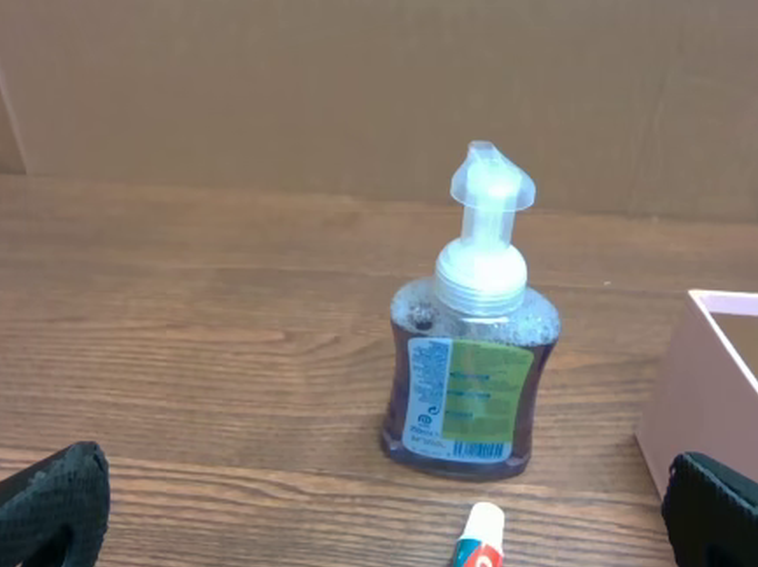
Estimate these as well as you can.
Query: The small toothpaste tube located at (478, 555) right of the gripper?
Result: yes
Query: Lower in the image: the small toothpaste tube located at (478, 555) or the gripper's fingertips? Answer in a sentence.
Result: In the image, the small toothpaste tube located at (478, 555) appears lower than the gripper's fingertips.
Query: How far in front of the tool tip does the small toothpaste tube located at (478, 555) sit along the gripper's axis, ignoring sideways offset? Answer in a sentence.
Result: In the gripper's forward direction, the gap from the tips to the small toothpaste tube located at (478, 555) measures 9.7 centimeters.
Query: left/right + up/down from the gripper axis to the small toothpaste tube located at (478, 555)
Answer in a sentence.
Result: The in-plane displacement from the gripper axis to the small toothpaste tube located at (478, 555) amounts to 3.8 centimeters to the right and 14.8 centimeters down.
